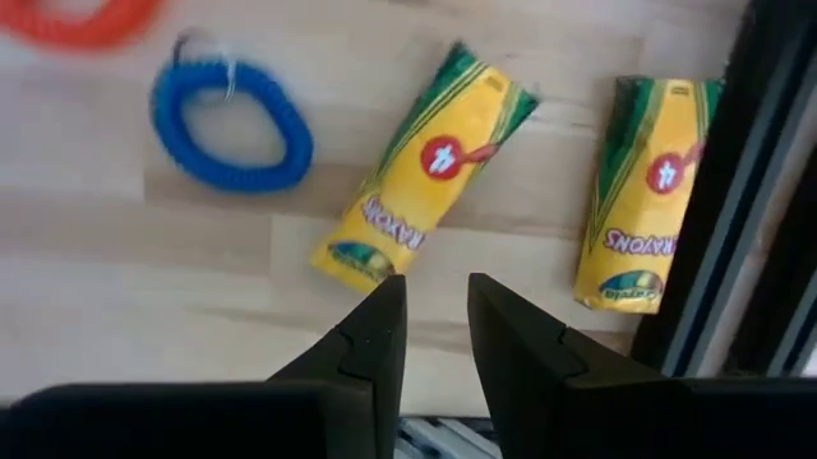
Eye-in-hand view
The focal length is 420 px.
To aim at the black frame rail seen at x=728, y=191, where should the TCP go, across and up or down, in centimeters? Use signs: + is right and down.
[+11.9, -1.1]
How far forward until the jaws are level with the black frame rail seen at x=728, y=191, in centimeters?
6.4
